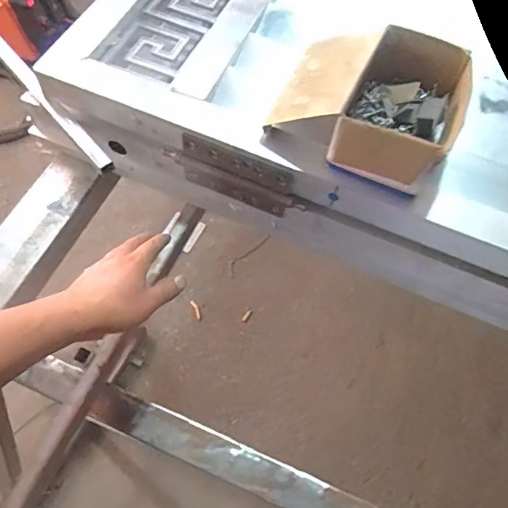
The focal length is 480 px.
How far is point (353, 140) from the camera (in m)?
0.54
